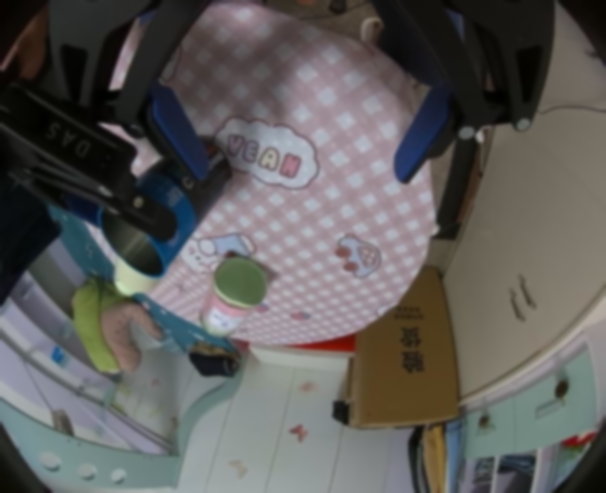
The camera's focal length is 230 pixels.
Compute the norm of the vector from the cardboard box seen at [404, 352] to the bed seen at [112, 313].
1638 millimetres
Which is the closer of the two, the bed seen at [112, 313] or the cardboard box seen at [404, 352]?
the cardboard box
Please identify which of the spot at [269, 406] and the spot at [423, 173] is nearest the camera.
the spot at [423, 173]
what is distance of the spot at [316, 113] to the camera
160 millimetres
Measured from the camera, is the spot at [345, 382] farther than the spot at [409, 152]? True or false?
true
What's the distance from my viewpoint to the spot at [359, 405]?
745 millimetres
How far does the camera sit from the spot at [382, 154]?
173 millimetres
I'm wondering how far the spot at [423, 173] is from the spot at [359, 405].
899 millimetres
